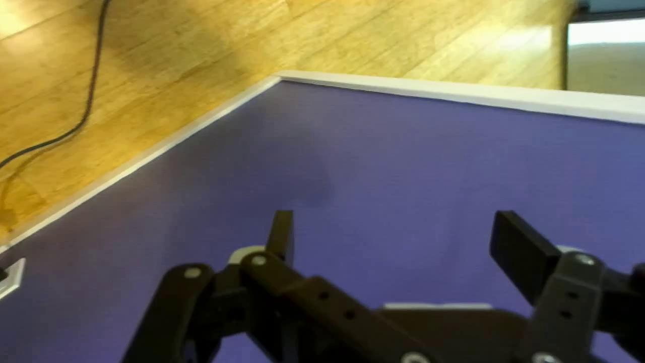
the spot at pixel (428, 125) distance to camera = 0.607 meters
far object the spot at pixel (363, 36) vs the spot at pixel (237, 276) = The spot at pixel (363, 36)
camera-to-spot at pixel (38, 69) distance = 0.783 meters
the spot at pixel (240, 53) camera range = 0.996 meters
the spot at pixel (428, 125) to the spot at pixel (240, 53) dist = 0.612 meters
